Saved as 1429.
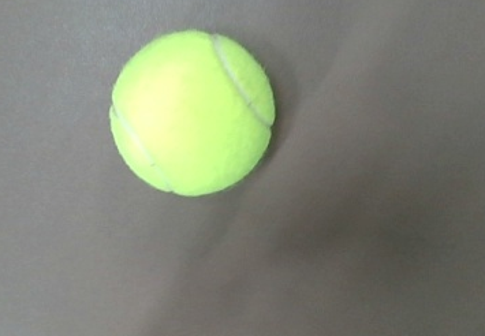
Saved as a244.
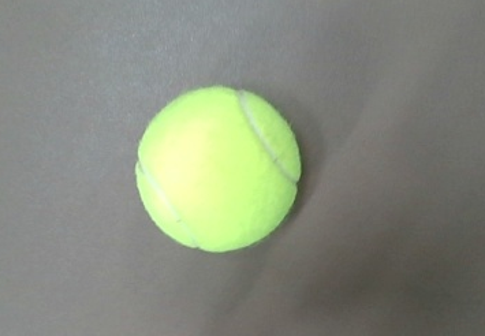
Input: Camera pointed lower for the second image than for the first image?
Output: No.
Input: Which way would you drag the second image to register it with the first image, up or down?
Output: Up.
